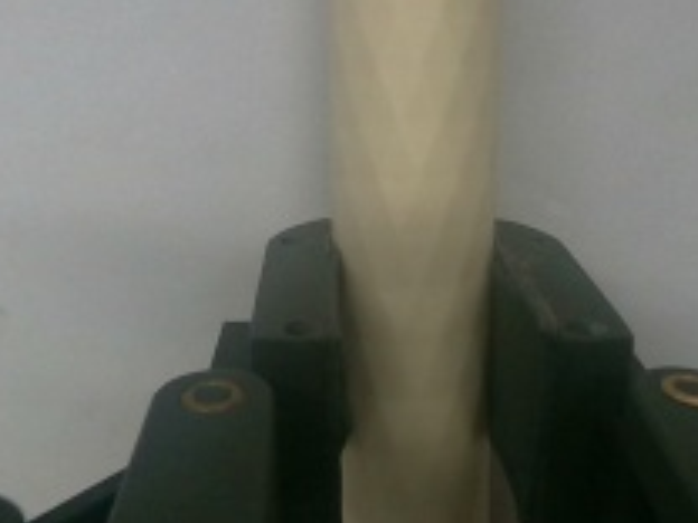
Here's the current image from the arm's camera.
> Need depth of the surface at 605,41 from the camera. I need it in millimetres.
Maybe 108 millimetres.
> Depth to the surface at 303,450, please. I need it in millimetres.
It's 73 millimetres away.
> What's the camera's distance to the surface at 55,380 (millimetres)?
It's roughly 113 millimetres from the lens.
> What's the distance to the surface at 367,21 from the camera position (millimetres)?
Somewhere near 82 millimetres.
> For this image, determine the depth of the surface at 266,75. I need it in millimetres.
112 millimetres, roughly.
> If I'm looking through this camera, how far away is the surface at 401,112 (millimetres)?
It's roughly 82 millimetres from the lens.
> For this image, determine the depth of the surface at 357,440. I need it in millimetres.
Maybe 89 millimetres.
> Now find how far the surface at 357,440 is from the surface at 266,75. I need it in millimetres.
The distance is about 57 millimetres.
